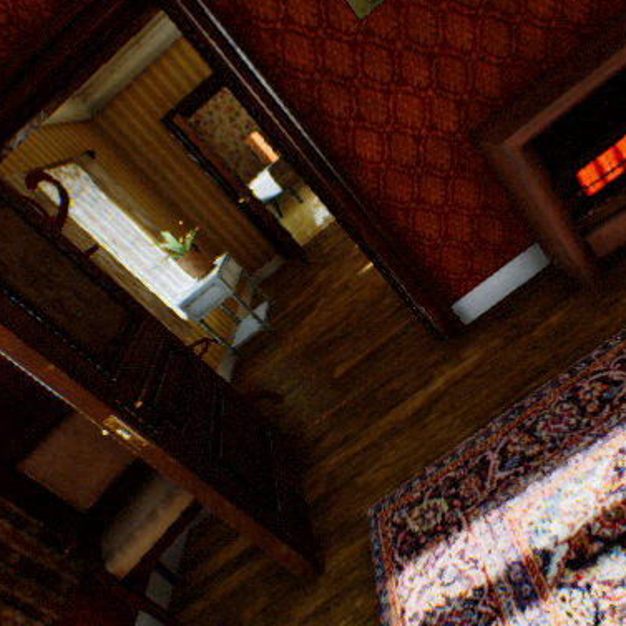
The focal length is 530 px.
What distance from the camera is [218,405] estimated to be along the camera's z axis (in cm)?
302

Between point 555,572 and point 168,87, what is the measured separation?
7250mm

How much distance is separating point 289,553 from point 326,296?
3.39 metres

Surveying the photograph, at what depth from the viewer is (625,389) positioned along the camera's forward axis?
74.5 inches

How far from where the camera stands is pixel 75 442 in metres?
3.03

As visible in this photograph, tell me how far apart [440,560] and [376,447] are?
3.16ft

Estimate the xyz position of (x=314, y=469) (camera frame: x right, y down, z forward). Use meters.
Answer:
(0.03, 0.93, 3.16)

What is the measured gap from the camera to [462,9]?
2536 mm

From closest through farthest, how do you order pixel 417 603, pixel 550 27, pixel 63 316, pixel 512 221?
pixel 417 603 → pixel 63 316 → pixel 550 27 → pixel 512 221

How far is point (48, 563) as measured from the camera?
2694mm

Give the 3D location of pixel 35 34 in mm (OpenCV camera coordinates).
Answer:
(-1193, -1229, 2633)

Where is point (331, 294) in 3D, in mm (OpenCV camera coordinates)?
(224, -178, 5452)

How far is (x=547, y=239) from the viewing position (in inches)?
104

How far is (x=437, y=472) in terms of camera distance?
2.31 meters

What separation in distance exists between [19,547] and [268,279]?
569 centimetres

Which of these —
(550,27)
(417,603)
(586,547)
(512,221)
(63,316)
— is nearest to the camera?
(586,547)

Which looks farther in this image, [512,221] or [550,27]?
[512,221]

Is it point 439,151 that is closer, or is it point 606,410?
point 606,410

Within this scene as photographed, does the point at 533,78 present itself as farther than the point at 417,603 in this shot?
Yes

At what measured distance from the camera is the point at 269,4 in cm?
256

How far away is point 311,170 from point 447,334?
1237mm

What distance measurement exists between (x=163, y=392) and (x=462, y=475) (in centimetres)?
140

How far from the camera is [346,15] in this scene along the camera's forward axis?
2.56 meters
